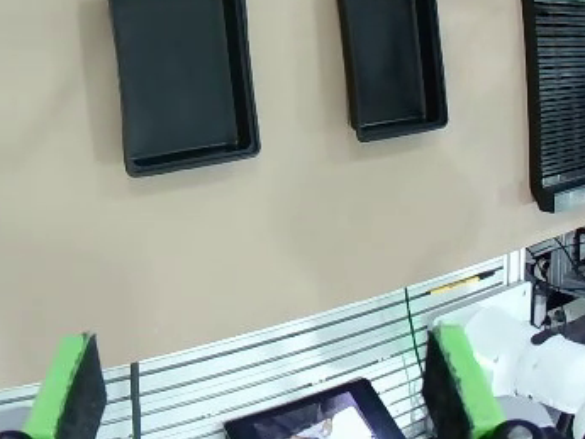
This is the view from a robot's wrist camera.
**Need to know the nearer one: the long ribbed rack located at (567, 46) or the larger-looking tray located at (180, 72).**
The larger-looking tray.

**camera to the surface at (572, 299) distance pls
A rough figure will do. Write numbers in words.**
Two thousand two hundred thirty-two millimetres.

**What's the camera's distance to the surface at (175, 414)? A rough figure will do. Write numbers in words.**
Eight hundred five millimetres.

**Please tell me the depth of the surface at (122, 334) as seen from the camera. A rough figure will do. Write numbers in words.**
Six hundred six millimetres.

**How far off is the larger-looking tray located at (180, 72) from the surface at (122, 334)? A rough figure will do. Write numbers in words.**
Two hundred seventy-four millimetres.

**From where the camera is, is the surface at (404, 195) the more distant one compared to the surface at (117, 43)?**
Yes.

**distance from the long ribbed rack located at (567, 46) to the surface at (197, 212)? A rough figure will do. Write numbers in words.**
Six hundred eleven millimetres.

